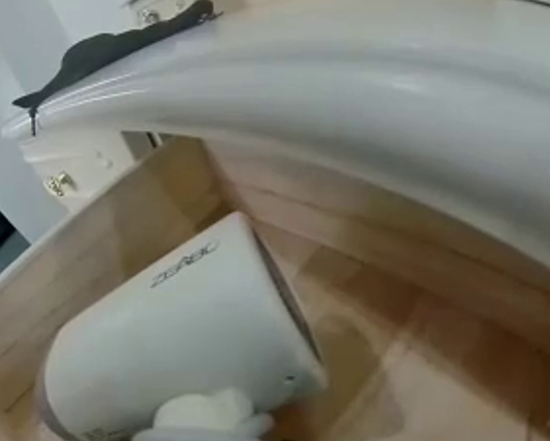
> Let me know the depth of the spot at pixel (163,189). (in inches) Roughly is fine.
8 in
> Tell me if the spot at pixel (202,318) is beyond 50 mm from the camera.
Yep
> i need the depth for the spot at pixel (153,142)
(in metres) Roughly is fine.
0.21 m
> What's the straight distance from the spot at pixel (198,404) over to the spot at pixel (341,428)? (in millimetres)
76 mm
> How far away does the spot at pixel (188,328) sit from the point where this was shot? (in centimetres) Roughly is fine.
9 cm
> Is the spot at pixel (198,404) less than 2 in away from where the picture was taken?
Nope
